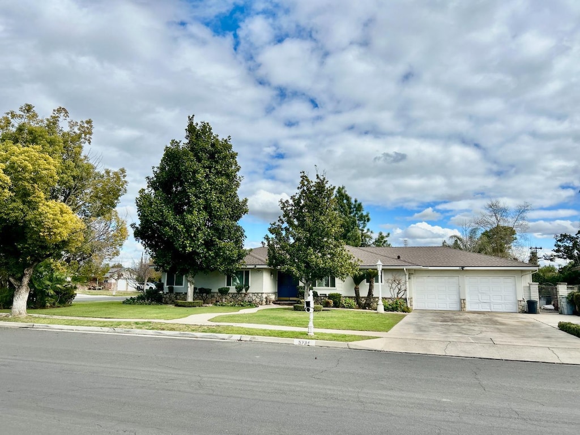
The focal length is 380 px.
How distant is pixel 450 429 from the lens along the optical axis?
15.8 ft

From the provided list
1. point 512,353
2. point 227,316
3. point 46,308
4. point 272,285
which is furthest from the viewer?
point 272,285

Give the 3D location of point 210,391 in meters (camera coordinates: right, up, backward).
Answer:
(-1.32, -2.90, -6.29)

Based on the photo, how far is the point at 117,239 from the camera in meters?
26.8

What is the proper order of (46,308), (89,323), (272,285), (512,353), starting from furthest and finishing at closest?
(272,285) > (46,308) > (89,323) > (512,353)

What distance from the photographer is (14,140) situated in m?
20.5

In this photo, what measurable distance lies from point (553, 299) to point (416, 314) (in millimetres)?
10309

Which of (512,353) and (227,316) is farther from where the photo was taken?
(227,316)

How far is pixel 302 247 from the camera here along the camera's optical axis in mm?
22344

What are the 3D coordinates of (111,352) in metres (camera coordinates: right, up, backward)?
(-4.62, -3.48, -9.75)

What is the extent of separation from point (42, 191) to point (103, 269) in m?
10.1

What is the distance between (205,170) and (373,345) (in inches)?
663

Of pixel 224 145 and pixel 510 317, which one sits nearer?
pixel 510 317

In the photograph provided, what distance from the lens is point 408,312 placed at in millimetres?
22500

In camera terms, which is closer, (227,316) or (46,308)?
(227,316)

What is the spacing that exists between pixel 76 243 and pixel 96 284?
53.0m

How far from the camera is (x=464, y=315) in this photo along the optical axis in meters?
21.4

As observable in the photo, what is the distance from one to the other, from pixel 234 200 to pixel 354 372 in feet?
61.3

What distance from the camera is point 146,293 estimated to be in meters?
27.8

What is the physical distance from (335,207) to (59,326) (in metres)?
16.5

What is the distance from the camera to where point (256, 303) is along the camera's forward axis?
26.6m

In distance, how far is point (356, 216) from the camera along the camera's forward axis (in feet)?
147

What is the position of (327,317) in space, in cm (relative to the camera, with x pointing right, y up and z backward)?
(176, -473, -1784)
